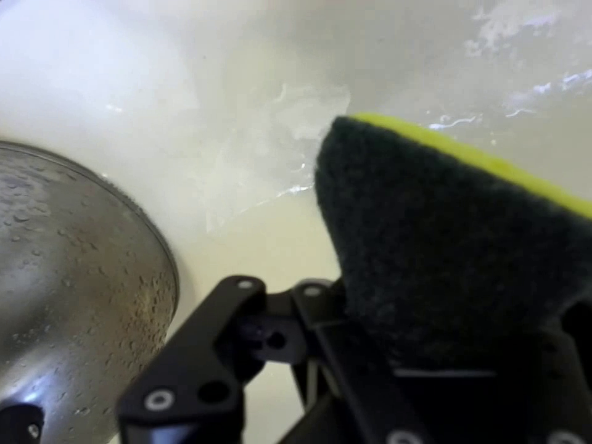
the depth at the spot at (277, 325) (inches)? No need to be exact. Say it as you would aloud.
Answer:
four inches
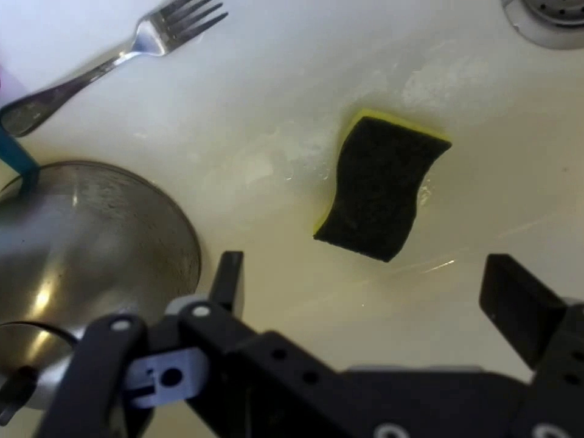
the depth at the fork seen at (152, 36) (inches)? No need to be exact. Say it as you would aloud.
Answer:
twelve inches
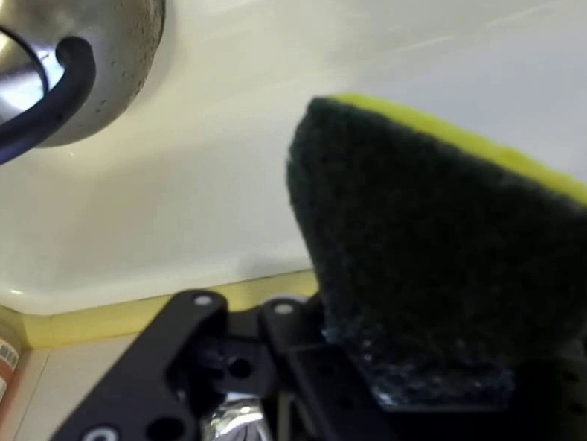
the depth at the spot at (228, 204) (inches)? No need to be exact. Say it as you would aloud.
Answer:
eighteen inches
